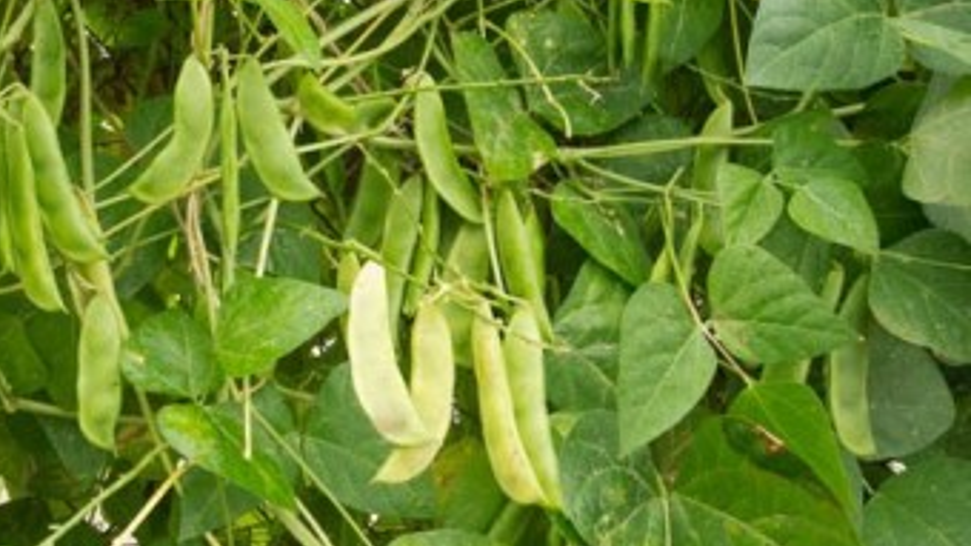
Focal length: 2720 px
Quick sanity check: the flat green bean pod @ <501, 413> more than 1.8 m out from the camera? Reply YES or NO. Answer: NO
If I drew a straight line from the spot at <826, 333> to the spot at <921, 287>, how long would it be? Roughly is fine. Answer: 0.1 m
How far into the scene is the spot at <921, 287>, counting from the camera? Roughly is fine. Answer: 1.3 m
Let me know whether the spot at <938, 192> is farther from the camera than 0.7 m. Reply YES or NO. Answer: YES
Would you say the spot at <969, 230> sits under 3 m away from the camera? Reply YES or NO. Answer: YES
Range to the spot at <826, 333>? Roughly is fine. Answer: 1.3 m
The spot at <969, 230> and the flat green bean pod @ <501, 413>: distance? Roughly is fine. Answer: 0.3 m
